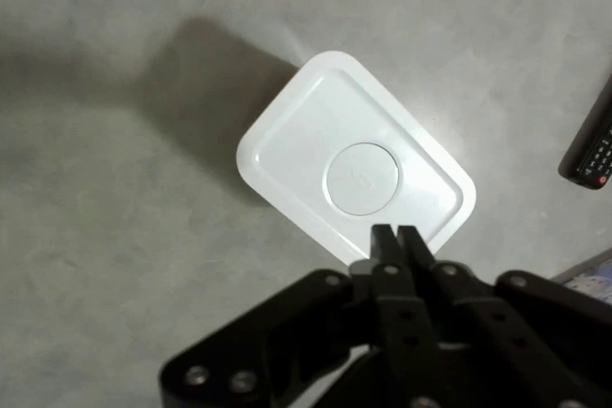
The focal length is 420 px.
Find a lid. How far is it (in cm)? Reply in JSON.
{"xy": [301, 153], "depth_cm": 26.9}
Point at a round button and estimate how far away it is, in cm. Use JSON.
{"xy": [362, 178], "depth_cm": 27.9}
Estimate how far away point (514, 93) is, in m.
0.46
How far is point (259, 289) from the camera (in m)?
0.47
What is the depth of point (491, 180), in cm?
48.6
